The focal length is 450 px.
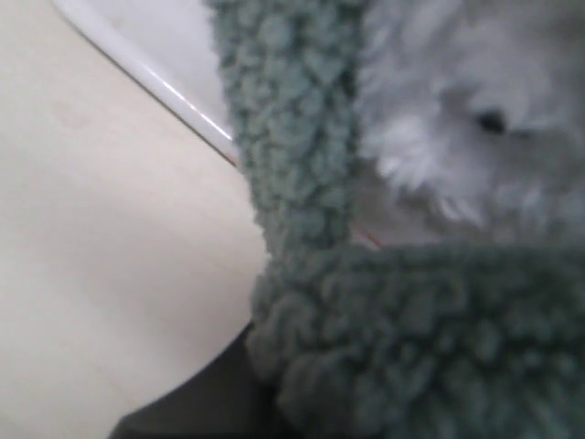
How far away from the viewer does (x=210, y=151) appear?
0.134 m

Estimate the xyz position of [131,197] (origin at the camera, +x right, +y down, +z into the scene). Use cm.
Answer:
(-4.7, -0.1, 13.3)

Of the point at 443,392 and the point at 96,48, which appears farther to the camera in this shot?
the point at 96,48

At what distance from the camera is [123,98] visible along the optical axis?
136mm

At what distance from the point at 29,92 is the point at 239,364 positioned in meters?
0.111

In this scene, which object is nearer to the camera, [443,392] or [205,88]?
[443,392]

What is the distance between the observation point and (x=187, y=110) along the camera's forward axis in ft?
0.442

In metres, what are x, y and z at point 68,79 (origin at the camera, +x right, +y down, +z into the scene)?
(-0.067, -0.037, 0.137)

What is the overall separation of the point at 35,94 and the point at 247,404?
12.0 centimetres

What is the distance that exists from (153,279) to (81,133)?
48 mm

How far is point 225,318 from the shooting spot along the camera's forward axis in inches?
5.11

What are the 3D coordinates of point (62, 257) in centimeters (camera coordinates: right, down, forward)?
(-6.6, 1.6, 13.2)

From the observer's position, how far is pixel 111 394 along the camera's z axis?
128 millimetres

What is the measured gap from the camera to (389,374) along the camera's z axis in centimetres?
5.4

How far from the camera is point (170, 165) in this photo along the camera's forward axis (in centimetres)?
13.4

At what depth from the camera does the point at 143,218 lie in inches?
5.22

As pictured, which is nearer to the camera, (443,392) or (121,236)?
(443,392)

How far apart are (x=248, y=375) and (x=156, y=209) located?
0.076m

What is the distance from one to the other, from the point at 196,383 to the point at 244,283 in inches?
2.50

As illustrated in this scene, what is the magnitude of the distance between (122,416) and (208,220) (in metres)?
0.059

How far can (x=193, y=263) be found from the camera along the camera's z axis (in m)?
0.131
